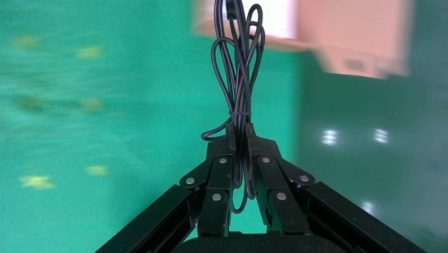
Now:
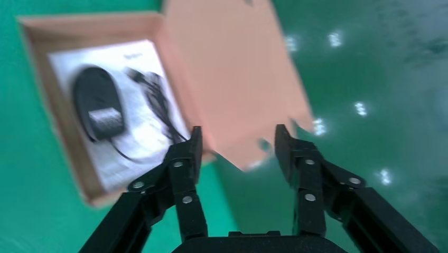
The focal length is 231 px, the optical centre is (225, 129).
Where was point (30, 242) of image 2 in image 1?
[148, 35]
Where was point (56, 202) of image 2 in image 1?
[177, 13]
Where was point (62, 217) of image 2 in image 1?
[176, 30]
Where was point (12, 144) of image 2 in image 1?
out of view
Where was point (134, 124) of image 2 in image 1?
out of view
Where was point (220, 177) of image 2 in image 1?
[301, 80]
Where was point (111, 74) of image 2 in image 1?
out of view
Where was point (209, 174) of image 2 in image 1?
[294, 71]
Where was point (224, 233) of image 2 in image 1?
[285, 131]
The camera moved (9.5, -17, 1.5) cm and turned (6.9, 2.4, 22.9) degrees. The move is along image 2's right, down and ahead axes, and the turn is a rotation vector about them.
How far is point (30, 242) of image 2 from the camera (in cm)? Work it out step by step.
Match in image 1: (148, 35)
Lens distortion: small
Without the rotation = (148, 35) rotated by (-6.9, -2.4, -22.9) degrees = (115, 102)
Disparity in y = 102 - 242 = -140 px
Pixels from centre = 102 - 129 = -27 px
Depth = (focal length * move down - pixels from centre * move ahead) / disparity = (231 * (-17) - (-27) * 1.5) / (-140) = (-3927 - (-40.5)) / (-140) = -3886.5 / (-140) = 27.8 cm
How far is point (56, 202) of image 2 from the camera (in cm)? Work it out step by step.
Match in image 1: (177, 13)
Lens distortion: small
Without the rotation = (177, 13) rotated by (-6.9, -2.4, -22.9) degrees = (135, 72)
Disparity in y = 72 - 202 = -130 px
Pixels from centre = 72 - 129 = -57 px
Depth = (focal length * move down - pixels from centre * move ahead) / disparity = (231 * (-17) - (-57) * 1.5) / (-130) = (-3927 - (-85.5)) / (-130) = -3841.5 / (-130) = 29.6 cm
